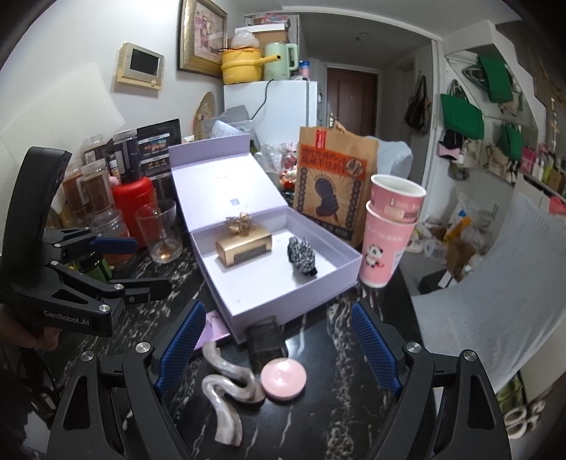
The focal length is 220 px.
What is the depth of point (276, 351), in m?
0.221
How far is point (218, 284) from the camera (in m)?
0.354
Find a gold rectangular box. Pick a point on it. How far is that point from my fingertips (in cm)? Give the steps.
Where the fingertips would meet: pixel (280, 301), depth: about 12.9 cm
Gold rectangular box: pixel (234, 249), depth: about 38.3 cm
Ahead = object depth - fingertip depth = 38.3 - 12.9 = 25.4 cm
Right of the fingertips: about -8.0 cm
Down from the fingertips: about -2.2 cm
Total distance = sqrt(ahead^2 + right^2 + down^2) = sqrt(25.4^2 + (-8.0)^2 + (-2.2)^2) = 26.7 cm
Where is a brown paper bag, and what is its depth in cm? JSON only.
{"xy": [336, 165], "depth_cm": 37.5}
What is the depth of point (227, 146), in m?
0.530
